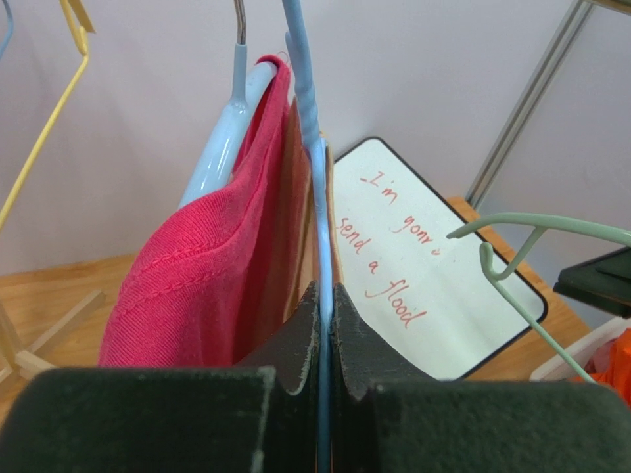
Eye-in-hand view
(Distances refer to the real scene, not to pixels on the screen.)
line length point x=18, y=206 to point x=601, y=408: 27 in.
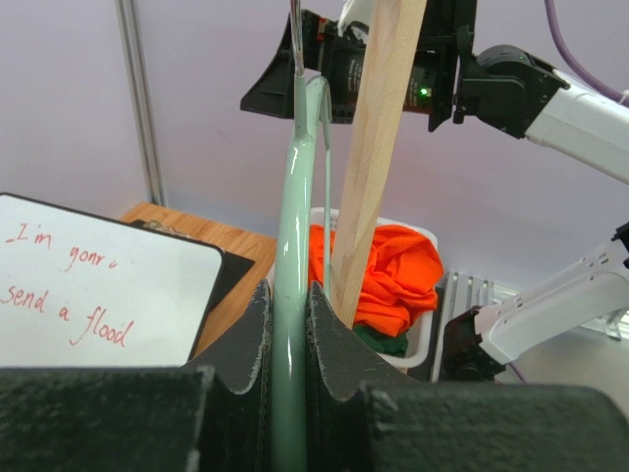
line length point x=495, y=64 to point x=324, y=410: 15 in.
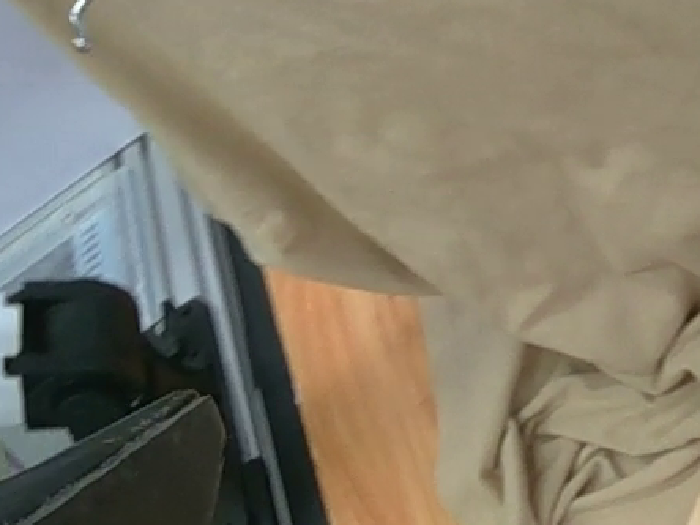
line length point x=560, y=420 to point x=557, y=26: 10 in.
